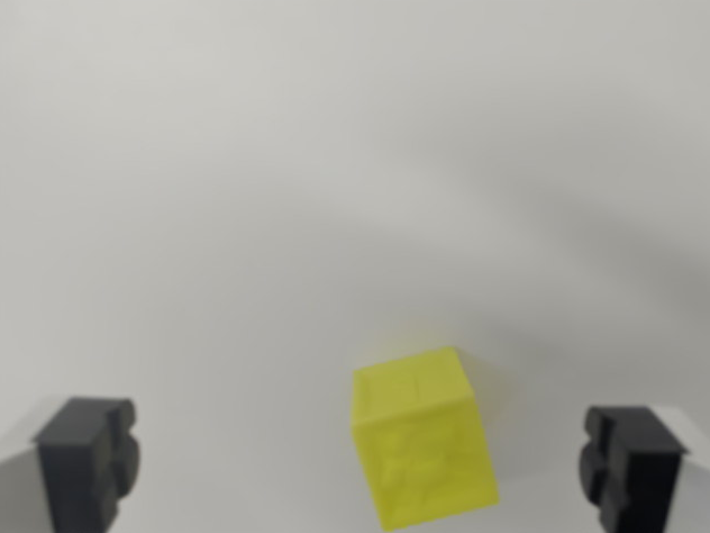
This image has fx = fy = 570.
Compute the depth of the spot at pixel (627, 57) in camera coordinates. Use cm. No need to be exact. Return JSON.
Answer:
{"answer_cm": 25}
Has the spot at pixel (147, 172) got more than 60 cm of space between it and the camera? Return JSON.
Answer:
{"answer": false}
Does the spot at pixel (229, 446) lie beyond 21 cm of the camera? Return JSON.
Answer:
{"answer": true}
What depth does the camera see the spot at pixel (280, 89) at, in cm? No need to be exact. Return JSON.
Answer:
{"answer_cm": 25}
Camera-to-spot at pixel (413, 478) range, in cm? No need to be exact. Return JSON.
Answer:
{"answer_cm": 24}
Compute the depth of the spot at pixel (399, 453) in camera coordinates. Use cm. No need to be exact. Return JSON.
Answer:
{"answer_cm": 24}
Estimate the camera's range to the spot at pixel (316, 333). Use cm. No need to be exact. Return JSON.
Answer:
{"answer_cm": 28}
